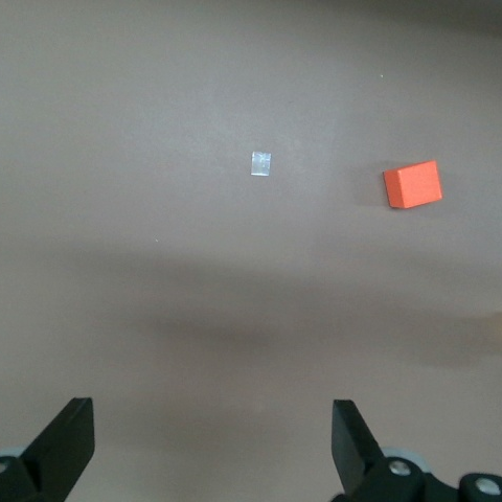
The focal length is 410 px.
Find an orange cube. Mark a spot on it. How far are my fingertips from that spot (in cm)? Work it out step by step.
Where the fingertips would meet: pixel (214, 408), depth ≈ 16.4 cm
Orange cube: pixel (414, 185), depth ≈ 49.8 cm
Forward = object depth - fingertip depth = 49.8 - 16.4 = 33.4 cm
Right of the fingertips ≈ 22.6 cm
Down from the fingertips ≈ -14.8 cm
Straight-line distance = √(forward² + right² + down²) = √(33.4² + 22.6² + (-14.8)²) = 43.0 cm
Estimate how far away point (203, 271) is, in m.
0.558
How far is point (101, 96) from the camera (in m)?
0.517
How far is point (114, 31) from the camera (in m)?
0.505
